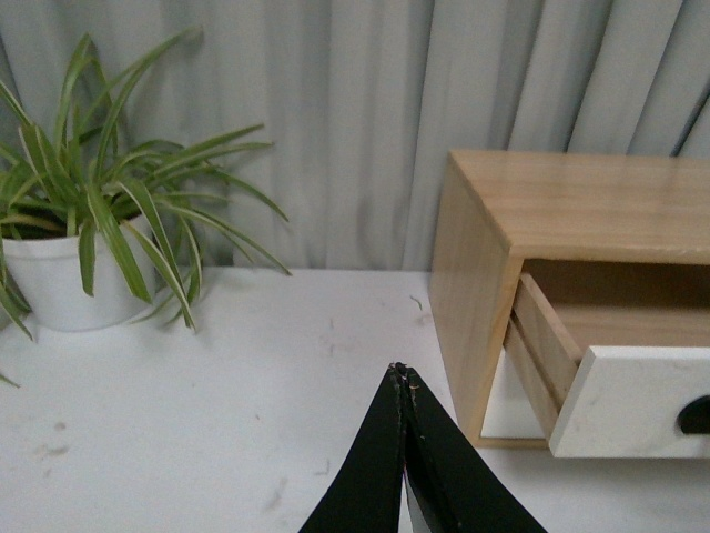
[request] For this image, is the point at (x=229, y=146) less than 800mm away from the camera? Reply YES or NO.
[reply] YES.
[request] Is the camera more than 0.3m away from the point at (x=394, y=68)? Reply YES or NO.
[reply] YES.
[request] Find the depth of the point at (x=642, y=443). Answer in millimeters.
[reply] 255mm.
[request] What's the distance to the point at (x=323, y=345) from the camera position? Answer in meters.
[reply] 0.544m.
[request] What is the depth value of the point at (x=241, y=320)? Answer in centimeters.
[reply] 57.7cm.
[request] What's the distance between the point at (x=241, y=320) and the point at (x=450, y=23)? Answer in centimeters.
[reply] 43.5cm.
